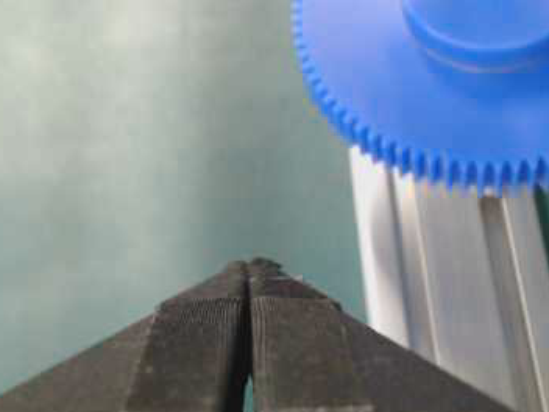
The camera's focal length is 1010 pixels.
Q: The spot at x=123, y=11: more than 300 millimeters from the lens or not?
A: yes
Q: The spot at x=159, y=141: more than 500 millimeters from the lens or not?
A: no
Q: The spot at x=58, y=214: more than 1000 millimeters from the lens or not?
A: no
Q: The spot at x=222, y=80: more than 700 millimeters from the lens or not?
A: no
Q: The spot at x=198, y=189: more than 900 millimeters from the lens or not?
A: no
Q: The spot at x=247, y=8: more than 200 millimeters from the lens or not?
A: yes
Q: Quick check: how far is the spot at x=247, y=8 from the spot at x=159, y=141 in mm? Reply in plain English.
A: Approximately 74 millimeters.
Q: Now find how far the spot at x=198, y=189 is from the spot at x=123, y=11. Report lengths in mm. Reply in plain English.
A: The distance is about 100 millimeters.
